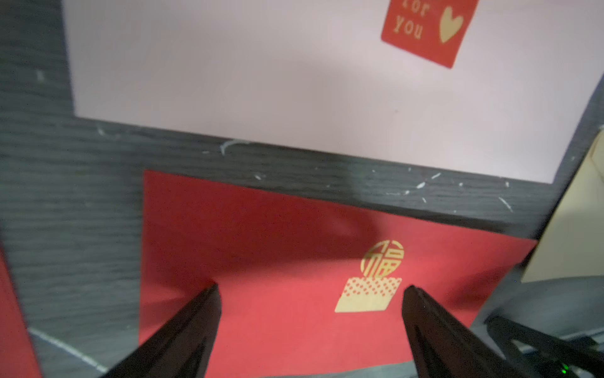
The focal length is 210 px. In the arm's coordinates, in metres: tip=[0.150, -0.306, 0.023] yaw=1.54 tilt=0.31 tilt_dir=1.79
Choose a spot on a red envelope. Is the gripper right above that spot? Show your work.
Red envelope: at (313, 266)
Going straight down, the gripper lands at: (300, 284)
Offset right in the image ≈ 0.007 m
Offset up in the image ≈ 0.009 m
Image right, in the arm's axes = (cos(yaw), sin(yaw)) = (cos(1.54), sin(1.54)) = (0.031, 1.000)
Image up, in the arm's axes = (-sin(yaw), cos(yaw)) = (-1.000, 0.031)
Move = offset right × image right + offset up × image up = 0.007 × (0.031, 1.000) + 0.009 × (-1.000, 0.031) = (-0.009, 0.007) m
Goal = tip + move = (0.150, -0.306) + (-0.009, 0.007) = (0.141, -0.299) m
Length of the move = √((-0.009)² + 0.007²) = 0.011 m
Lined up (within 0.02 m)? 0.011 < 0.02, so yes
